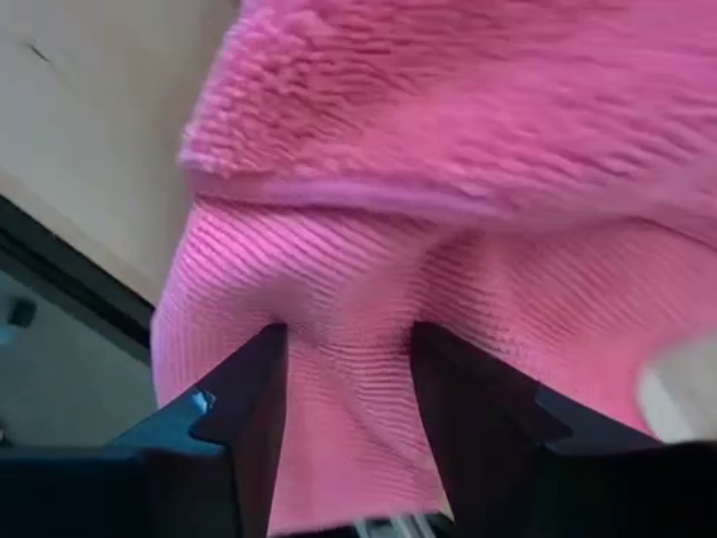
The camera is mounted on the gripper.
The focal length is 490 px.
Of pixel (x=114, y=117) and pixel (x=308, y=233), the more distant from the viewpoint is pixel (x=114, y=117).
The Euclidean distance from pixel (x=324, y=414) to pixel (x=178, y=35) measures 97 mm.
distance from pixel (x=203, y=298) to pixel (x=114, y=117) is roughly 55 mm
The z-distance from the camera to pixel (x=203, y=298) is 101 mm.
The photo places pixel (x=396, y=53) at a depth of 89 mm.
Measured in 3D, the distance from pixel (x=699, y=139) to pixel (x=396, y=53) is 57 mm.
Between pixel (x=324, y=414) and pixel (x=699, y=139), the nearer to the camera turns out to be pixel (x=699, y=139).
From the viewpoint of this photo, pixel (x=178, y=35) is 106 mm away.
